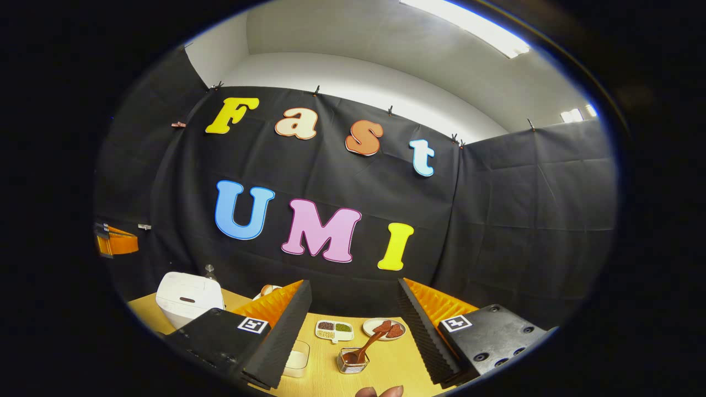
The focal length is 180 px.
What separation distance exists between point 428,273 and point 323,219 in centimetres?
72.9

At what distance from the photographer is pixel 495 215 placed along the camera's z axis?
2.534 feet

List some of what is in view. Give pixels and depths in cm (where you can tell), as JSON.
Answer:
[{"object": "spoon", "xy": [368, 345]}, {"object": "holder", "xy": [354, 368]}, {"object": "sectioned dish", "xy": [334, 329], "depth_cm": 55.0}, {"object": "cooker", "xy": [187, 298]}, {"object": "wooden table", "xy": [400, 364]}]

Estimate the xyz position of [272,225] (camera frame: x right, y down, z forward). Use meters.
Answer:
(-0.401, 0.128, 0.800)

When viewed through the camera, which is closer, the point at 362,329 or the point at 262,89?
the point at 362,329

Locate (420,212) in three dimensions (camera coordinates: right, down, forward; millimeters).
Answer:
(379, 67, 974)

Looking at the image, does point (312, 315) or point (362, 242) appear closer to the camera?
point (312, 315)

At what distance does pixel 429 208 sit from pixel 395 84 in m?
1.433

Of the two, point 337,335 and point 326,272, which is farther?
point 326,272

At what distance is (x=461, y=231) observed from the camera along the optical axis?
3.080 ft

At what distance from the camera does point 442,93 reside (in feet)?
5.670

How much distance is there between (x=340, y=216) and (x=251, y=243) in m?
0.483

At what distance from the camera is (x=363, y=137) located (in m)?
0.978

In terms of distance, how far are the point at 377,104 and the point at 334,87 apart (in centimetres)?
38.0

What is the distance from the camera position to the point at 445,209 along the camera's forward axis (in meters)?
1.028

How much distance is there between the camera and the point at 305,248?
817 millimetres

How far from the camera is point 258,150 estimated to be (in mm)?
817

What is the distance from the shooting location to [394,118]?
3.602 ft
